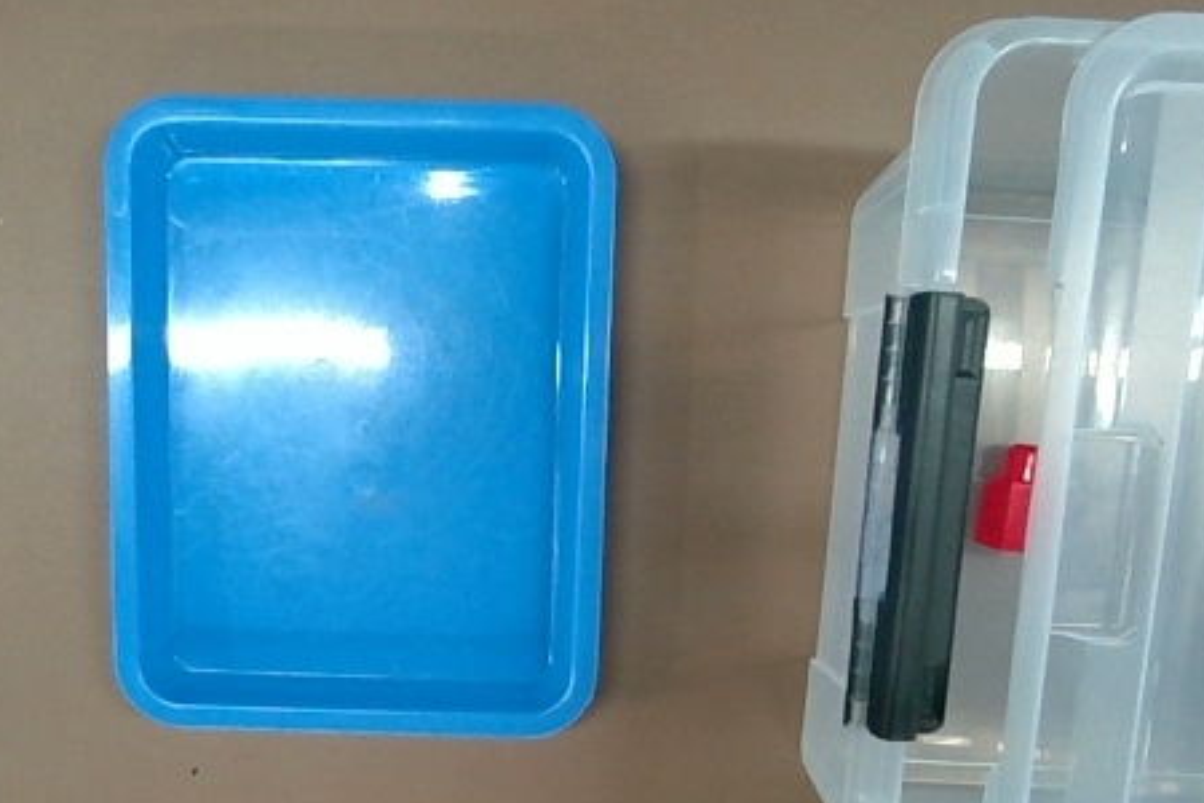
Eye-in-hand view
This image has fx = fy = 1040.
<question>Could a parallel gripper set to 20 centimeters close around the blue tray @ (362, 287)? (Y/N)</question>
<answer>N</answer>
<question>What's the distance from my viewpoint to the blue tray @ (362, 287)?</question>
<answer>Its depth is about 56.5 centimeters.</answer>
